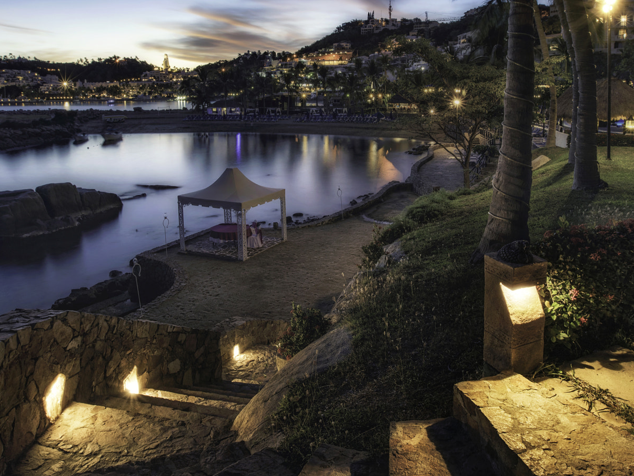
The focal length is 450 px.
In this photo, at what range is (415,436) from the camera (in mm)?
3428

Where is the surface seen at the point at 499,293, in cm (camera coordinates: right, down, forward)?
(148, 44, 374)

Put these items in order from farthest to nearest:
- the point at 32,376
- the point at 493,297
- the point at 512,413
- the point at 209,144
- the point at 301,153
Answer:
the point at 209,144
the point at 301,153
the point at 32,376
the point at 493,297
the point at 512,413

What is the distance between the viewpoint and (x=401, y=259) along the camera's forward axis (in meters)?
7.76

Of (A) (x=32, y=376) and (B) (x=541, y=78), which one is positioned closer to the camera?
(A) (x=32, y=376)

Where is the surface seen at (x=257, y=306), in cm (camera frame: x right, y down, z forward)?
(-147, 163, 1126)

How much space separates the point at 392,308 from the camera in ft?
19.2

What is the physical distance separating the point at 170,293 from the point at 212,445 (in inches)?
283

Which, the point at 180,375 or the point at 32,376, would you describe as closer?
the point at 32,376

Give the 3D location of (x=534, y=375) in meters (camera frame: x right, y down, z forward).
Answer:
(1.83, 1.14, 3.94)

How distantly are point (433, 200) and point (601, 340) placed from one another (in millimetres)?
8506

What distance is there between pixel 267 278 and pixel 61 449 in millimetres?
7577

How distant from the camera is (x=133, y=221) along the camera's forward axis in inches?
1043

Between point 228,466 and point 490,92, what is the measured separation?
51.5ft

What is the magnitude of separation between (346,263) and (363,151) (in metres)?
45.3

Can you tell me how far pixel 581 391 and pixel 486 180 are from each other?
1466cm

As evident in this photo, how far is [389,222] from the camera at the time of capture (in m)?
18.1

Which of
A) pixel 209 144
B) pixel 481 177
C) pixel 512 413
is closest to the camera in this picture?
pixel 512 413

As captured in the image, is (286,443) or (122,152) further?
(122,152)

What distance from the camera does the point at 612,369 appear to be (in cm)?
426

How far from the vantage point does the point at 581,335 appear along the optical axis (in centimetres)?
460

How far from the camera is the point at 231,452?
449 cm

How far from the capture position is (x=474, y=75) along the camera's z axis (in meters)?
16.2
